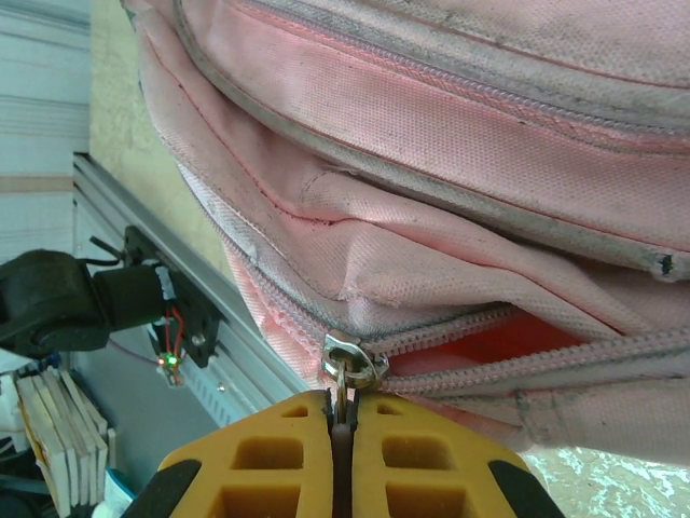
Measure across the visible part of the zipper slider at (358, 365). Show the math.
Physical size ≈ 1.5 cm
Opposite edges: (324, 346), (381, 379)
Size in pixels = √((381 - 324)² + (379 - 346)²) = 66 px
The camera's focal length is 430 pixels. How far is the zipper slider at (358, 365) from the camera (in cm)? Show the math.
Depth = focal length × physical size / size in pixels = 430 × 1.5 / 66 = 9.8 cm
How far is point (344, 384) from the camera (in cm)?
8.6
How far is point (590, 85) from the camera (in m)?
0.098
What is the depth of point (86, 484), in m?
0.660
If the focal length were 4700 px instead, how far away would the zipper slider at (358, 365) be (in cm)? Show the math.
Depth = focal length × physical size / size in pixels = 4700 × 1.5 / 66 = 106.8 cm
